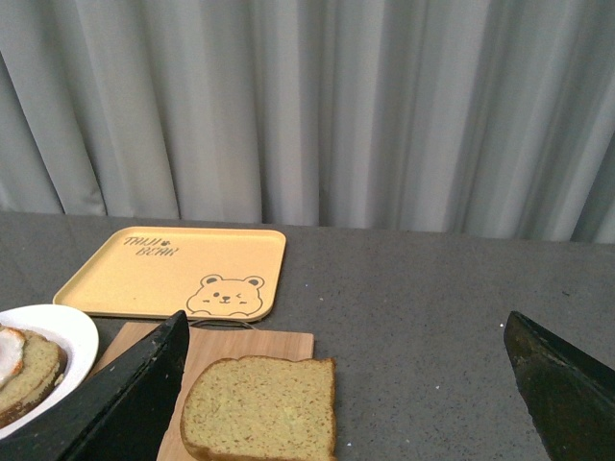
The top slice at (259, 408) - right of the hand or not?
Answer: no
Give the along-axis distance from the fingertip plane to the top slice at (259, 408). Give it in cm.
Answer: About 15.7 centimeters along the axis.
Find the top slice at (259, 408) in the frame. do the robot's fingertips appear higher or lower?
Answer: The robot's fingertips are higher in the frame.
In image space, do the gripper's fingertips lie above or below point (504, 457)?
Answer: The gripper's fingertips appear above point (504, 457) in the image.
